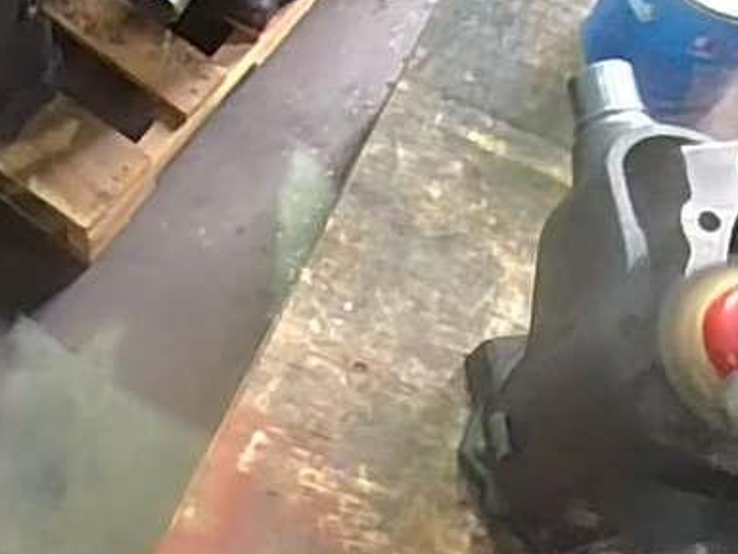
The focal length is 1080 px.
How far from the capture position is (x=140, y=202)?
4.655ft

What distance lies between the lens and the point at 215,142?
1503 mm

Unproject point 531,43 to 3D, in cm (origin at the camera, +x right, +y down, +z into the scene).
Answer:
(15.3, -22.8, 109.9)

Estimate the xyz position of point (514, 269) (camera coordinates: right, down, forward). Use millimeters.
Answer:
(128, -6, 1018)

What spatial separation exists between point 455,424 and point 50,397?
61.8 cm

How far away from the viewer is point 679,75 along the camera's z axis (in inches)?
40.94

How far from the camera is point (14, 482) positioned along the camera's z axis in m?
1.303

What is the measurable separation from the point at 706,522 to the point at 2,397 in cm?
91.9

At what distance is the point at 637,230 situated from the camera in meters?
0.693

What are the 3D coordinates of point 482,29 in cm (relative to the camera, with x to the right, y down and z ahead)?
(10.5, -24.0, 108.6)

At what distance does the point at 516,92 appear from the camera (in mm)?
1075

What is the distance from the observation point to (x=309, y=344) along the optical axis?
3.111 ft

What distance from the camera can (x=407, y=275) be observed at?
39.18 inches

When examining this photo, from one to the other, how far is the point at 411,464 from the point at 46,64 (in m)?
0.699

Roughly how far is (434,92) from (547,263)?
0.269m

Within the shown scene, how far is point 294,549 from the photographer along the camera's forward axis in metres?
0.889
